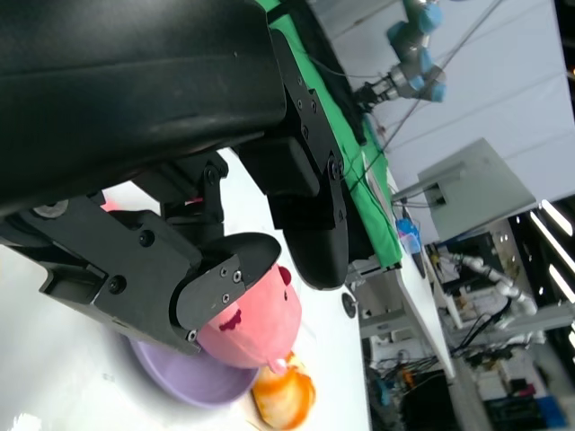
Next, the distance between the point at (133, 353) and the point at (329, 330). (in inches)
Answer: 16.7 in
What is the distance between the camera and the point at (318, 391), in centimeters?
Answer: 53.3 cm
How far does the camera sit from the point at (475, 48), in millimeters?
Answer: 1701 mm
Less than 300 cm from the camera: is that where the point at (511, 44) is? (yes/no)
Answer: yes
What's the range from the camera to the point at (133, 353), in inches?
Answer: 11.6 in
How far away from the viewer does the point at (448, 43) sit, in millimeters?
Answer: 1697 mm
